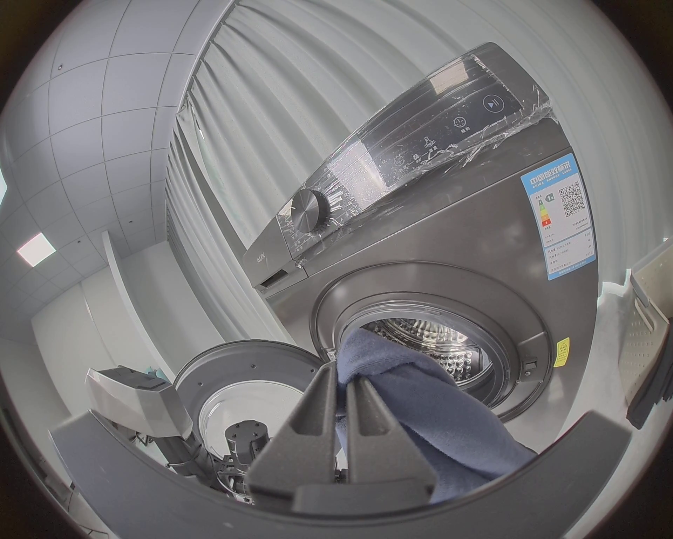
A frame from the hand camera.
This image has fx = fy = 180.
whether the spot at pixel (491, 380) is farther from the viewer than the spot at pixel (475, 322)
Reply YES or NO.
YES

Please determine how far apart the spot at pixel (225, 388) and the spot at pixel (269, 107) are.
127.5 centimetres

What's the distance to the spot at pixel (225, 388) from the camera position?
31.1 centimetres

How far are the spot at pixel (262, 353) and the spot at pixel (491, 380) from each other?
46.2 centimetres

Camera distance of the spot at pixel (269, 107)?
78.1 centimetres

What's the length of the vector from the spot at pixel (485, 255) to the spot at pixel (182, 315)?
421.9 centimetres

